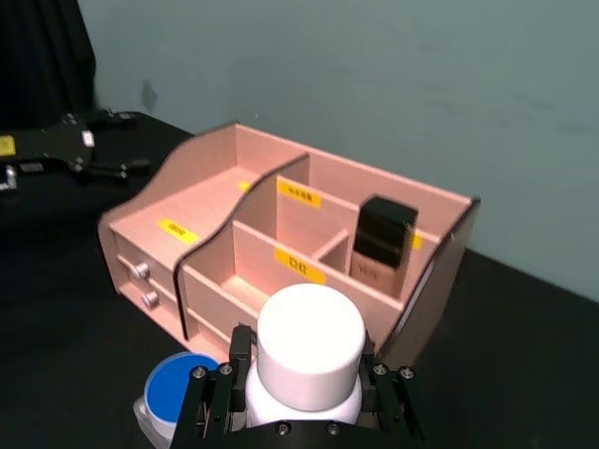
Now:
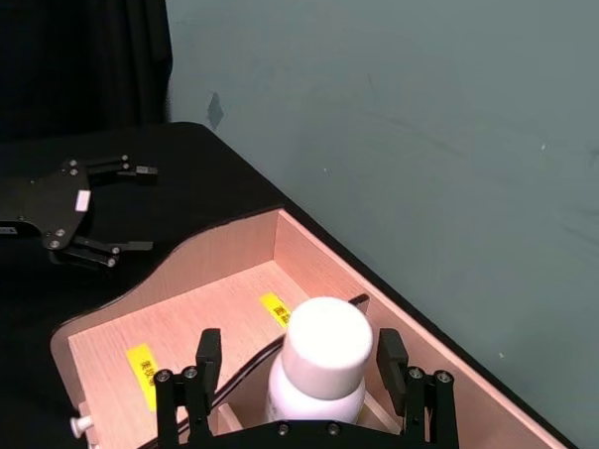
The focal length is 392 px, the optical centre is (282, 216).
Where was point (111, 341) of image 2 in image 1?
[142, 221]
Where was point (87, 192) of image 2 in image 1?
[90, 133]
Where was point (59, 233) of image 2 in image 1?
[79, 160]
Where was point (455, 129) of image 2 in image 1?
[344, 55]
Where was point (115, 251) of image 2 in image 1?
[123, 167]
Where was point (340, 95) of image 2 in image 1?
[258, 52]
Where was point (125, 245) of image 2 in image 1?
[129, 163]
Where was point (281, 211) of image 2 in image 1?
[237, 125]
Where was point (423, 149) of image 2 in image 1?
[326, 76]
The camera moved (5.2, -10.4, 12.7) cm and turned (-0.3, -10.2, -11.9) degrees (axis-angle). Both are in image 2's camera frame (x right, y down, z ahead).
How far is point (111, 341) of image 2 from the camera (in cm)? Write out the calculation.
Same point in image 1: (142, 221)
Lens distortion: small
Without the rotation = (142, 221) rotated by (0.3, 10.2, 11.9) degrees = (218, 198)
Shift in y = 198 − 341 = -143 px
Pixels from centre = 198 − 216 = -18 px
Depth = (focal length × move down − pixels from centre × move ahead) ÷ shift = (392 × (-10.4) − (-18) × 12.7) ÷ (-143) = (-4076.8 − (-228.6)) ÷ (-143) = -3848.2 ÷ (-143) = 26.9 cm
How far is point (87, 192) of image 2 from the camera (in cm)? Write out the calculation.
Same point in image 1: (90, 133)
Lens distortion: small
Without the rotation = (90, 133) rotated by (0.3, 10.2, 11.9) degrees = (189, 108)
Shift in x = 189 − 87 = 102 px
Pixels from centre = 189 − 282 = -93 px
Depth = (focal length × move right − pixels from centre × move ahead) ÷ shift = (392 × 5.2 − (-93) × 12.7) ÷ 102 = (2038.4 − (-1181.1)) ÷ 102 = 3219.5 ÷ 102 = 31.6 cm
